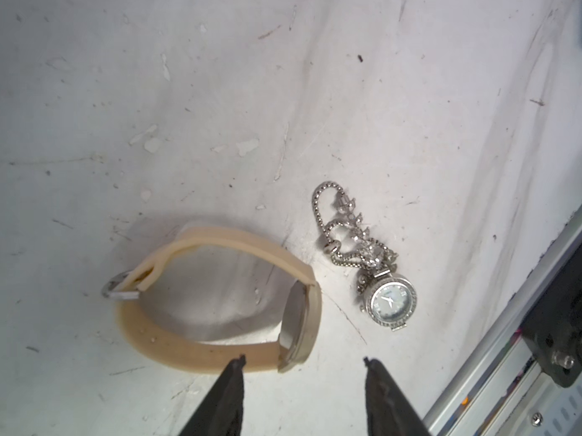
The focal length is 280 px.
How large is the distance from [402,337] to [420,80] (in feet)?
0.433

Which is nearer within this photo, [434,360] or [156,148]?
[156,148]

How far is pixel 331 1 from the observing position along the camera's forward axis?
0.123 m

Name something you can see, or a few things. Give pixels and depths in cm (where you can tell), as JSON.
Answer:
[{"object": "silver chain watch", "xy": [389, 301]}, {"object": "tan-strapped watch", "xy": [182, 344], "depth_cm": 12.3}]

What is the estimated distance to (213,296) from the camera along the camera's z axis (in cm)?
12.7

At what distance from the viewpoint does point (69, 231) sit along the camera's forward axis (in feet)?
0.360

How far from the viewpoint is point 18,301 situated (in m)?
0.109

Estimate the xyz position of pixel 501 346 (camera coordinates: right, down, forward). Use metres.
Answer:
(0.145, 0.083, 0.186)

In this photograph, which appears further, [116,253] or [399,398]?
[116,253]

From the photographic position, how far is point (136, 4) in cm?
10.5

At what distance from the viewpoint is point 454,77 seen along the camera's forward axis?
14.5cm

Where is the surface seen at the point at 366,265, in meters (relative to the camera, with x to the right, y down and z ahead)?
(0.039, 0.022, 0.142)

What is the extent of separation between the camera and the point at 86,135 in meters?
0.107

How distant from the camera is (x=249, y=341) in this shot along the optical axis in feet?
0.442

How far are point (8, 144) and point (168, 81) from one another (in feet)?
0.183

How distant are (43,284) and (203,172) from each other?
6.9 cm

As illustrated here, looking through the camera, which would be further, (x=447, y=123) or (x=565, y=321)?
(x=565, y=321)

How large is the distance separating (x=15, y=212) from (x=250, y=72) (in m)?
0.097
